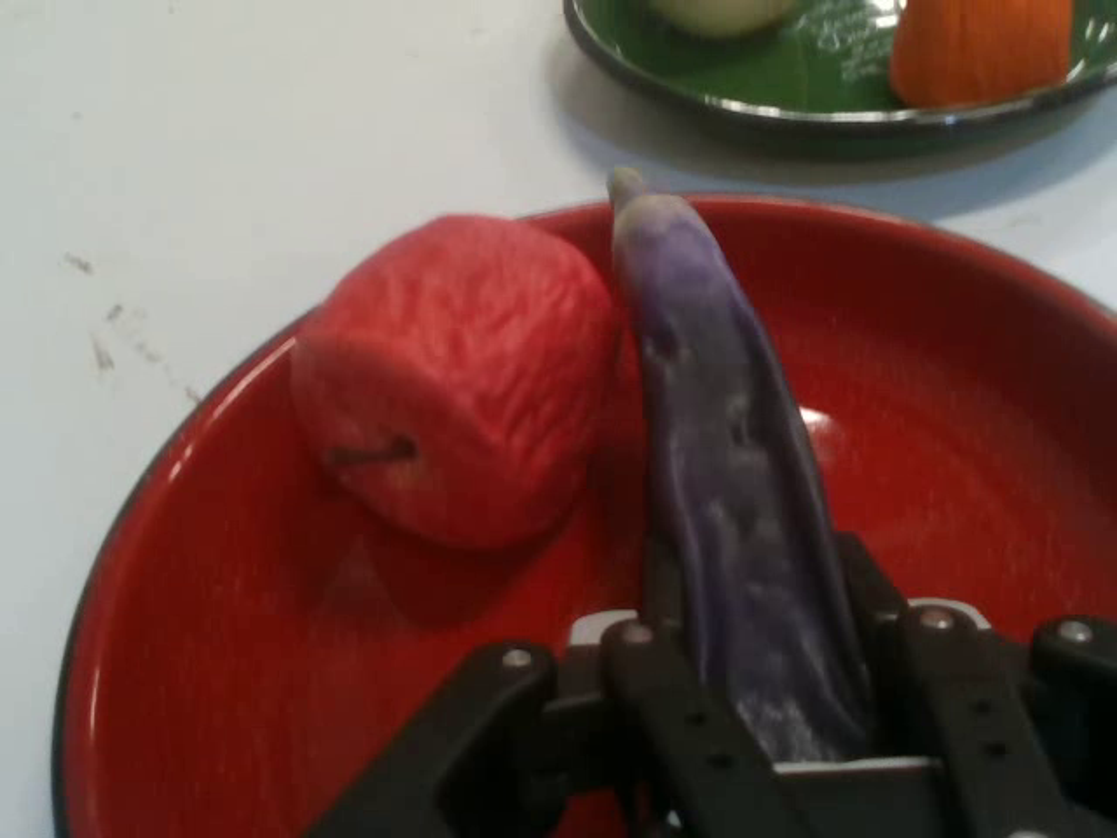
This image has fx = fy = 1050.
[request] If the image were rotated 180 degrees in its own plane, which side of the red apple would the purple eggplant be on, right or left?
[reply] left
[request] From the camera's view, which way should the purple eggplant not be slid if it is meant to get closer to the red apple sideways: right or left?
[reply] right
